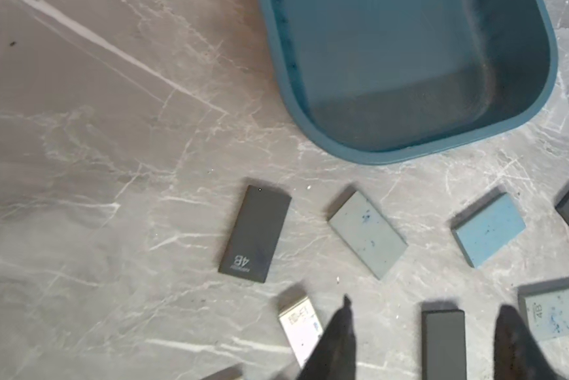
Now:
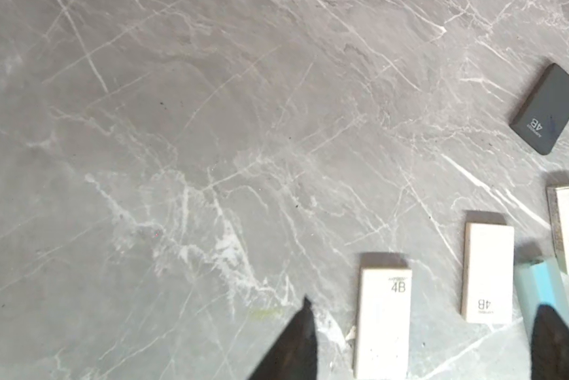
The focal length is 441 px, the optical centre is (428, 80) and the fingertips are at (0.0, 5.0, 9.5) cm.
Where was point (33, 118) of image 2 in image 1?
out of view
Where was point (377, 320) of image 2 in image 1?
out of view
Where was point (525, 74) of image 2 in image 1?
[227, 206]
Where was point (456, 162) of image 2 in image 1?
[167, 340]
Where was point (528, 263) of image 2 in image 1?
out of view
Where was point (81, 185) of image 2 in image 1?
out of view
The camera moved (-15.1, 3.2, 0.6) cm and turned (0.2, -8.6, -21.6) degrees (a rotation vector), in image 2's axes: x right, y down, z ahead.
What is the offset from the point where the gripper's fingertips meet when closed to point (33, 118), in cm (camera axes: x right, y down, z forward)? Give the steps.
Match in image 1: out of view, so can't triangulate
Depth by eye: about 19.5 cm
Right of the camera = (x - centre x) * depth / focal length = (33 - 428) * 19.5 / 441 = -17.5 cm
Down from the camera = (y - centre y) * depth / focal length = (118 - 80) * 19.5 / 441 = 1.7 cm
Offset = (right, down, depth) - fingertips = (-17.5, 1.7, 19.5) - (0.0, 5.0, 9.5) = (-17.5, -3.3, 10.0) cm
Between the fingers? no
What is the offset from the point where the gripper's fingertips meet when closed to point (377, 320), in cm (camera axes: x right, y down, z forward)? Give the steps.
Match in image 1: out of view, so can't triangulate
Depth by eye: about 20.6 cm
Right of the camera: about -2.4 cm
Down from the camera: about 10.5 cm
Offset = (right, down, depth) - fingertips = (-2.4, 10.5, 20.6) - (0.0, 5.0, 9.5) = (-2.4, 5.5, 11.1) cm
Between the fingers? no
